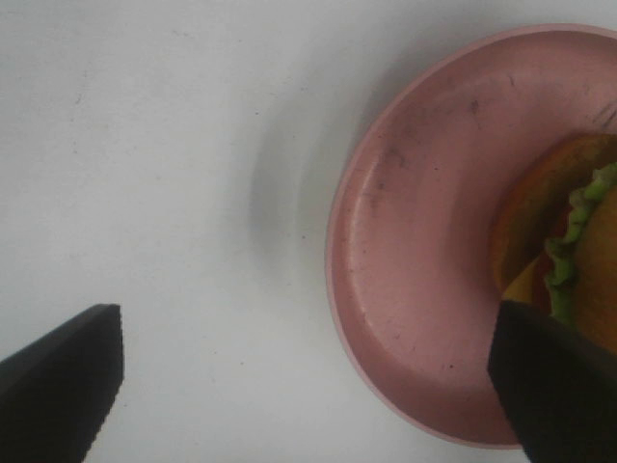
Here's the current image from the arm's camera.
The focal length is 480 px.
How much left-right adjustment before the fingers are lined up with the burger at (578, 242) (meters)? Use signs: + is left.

-0.106

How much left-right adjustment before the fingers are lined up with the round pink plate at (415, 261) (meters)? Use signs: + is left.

-0.058

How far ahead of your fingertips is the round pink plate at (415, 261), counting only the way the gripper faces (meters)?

0.124

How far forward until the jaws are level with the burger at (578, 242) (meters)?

0.068

